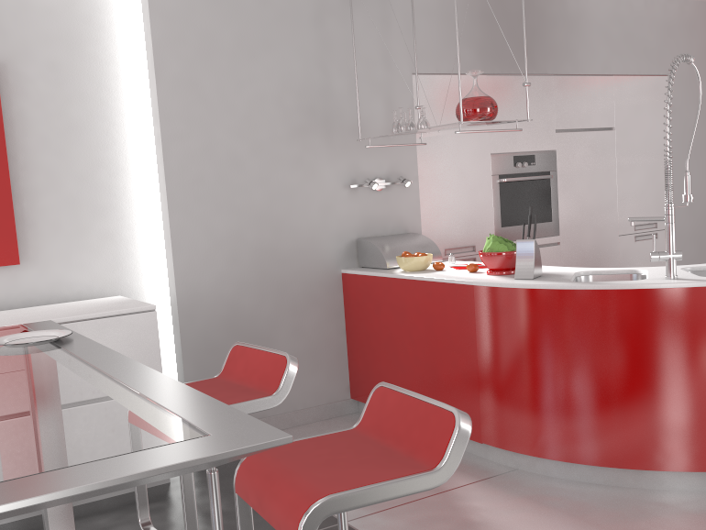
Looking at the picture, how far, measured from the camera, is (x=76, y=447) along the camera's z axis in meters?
1.17

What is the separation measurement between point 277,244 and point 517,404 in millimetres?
1676

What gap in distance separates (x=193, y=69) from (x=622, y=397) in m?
2.69

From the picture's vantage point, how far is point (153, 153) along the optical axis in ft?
14.6

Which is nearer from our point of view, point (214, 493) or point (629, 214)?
point (214, 493)

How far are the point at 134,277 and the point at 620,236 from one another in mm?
3630

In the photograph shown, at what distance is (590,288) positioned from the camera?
11.3ft

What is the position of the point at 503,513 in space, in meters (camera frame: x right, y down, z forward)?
(0.61, 1.01, 3.30)

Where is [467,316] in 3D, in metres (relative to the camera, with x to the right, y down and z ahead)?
(0.55, 0.25, 3.92)

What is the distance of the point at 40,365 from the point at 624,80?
17.3ft

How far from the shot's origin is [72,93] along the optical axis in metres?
4.20

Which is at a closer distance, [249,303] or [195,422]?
[195,422]

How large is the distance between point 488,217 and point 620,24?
1.86m

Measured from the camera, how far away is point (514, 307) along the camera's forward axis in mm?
3665

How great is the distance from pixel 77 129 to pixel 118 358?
2.70 metres

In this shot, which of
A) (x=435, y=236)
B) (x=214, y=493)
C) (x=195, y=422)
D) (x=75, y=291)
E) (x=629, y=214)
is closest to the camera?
(x=195, y=422)

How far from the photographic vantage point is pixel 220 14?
173 inches

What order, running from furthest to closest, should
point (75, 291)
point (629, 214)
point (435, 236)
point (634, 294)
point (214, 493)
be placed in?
point (629, 214) → point (435, 236) → point (75, 291) → point (634, 294) → point (214, 493)

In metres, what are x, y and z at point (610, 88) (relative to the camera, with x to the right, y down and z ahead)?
(1.86, -1.28, 6.01)

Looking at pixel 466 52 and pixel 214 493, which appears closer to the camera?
pixel 214 493

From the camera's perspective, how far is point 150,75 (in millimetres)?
4280

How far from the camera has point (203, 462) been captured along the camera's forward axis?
1.10 meters

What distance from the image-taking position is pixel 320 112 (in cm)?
475
